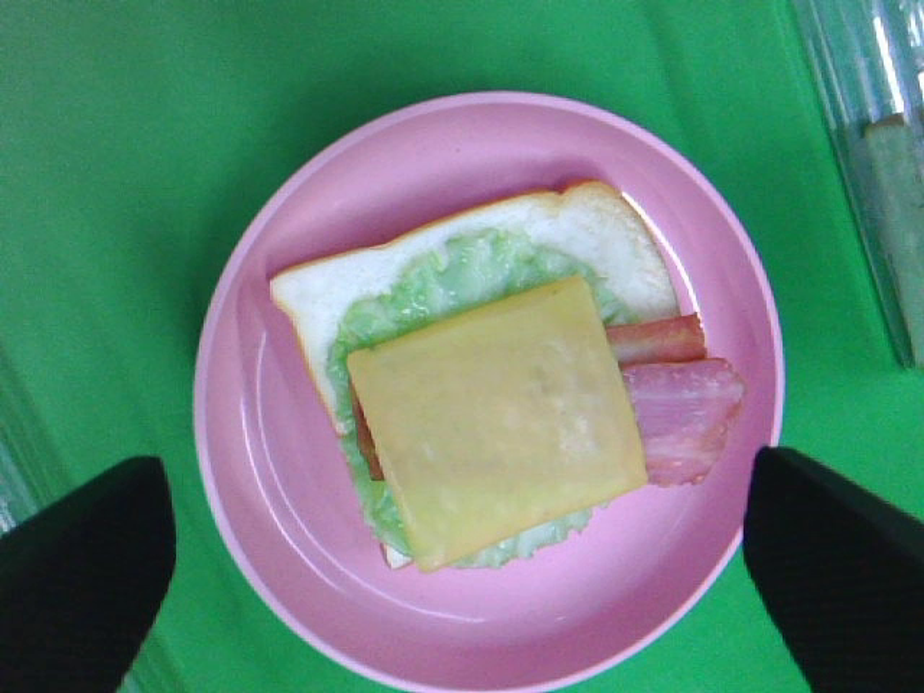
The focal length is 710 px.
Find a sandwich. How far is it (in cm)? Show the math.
Pixel: (498, 354)
Edges: (341, 440), (675, 300)
Span in the image = √((675 − 341)² + (440 − 300)²) = 362 px
True span ≈ 13.0 cm
Distance from the camera = focal length × true span / span in the image = 710 × 13.0 / 362 = 25.5 cm
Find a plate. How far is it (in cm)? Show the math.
Pixel: (543, 621)
Edges: (195, 391), (781, 391)
Span in the image = 781 − 195 = 586 px
True span ≈ 20.8 cm
Distance from the camera = focal length × true span / span in the image = 710 × 20.8 / 586 = 25.2 cm
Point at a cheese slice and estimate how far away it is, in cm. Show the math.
Pixel: (498, 410)
Edges: (382, 465), (621, 379)
Span in the image = √((621 − 382)² + (465 − 379)²) = 254 px
True span ≈ 8.8 cm
Distance from the camera = focal length × true span / span in the image = 710 × 8.8 / 254 = 24.6 cm
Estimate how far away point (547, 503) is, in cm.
25.3
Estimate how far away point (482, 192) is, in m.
0.26
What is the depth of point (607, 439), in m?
0.26
